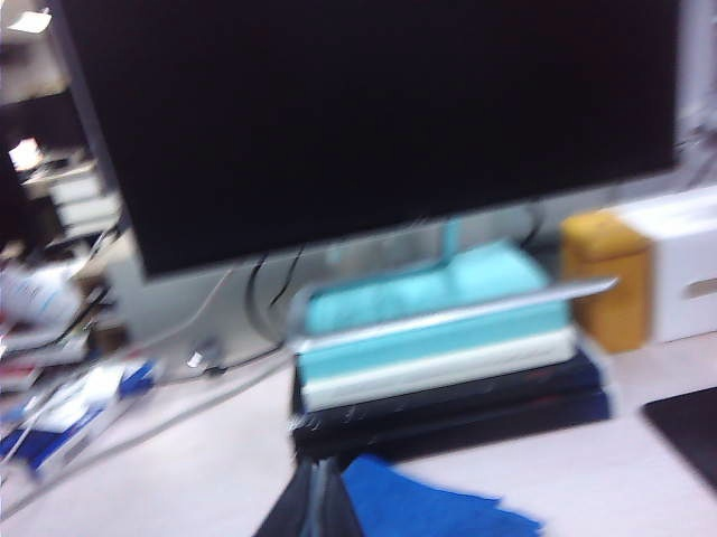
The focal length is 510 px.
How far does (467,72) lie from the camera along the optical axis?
459 millimetres

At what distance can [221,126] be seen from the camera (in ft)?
1.467

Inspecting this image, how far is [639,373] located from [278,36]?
476mm

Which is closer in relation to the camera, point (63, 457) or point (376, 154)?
point (376, 154)

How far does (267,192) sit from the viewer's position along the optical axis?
47.3cm

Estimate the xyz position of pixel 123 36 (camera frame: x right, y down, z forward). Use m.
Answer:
(-0.194, -0.186, 0.413)

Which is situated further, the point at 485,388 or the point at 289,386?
the point at 289,386

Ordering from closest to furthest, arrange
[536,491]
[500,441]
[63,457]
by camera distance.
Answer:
[536,491] → [500,441] → [63,457]

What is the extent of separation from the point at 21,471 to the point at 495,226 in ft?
2.086

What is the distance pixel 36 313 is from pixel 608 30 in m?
0.835

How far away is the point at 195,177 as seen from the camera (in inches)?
18.15

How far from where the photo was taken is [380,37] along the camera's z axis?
43.9 cm

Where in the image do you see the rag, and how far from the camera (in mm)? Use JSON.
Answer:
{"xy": [431, 506], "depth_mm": 398}

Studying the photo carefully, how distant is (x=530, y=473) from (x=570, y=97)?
34.1cm

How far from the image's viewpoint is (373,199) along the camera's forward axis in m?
0.488

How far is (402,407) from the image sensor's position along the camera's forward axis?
0.465 meters

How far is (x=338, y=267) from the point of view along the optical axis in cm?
68.2

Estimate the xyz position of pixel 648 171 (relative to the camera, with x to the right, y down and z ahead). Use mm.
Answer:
(287, -97, 519)
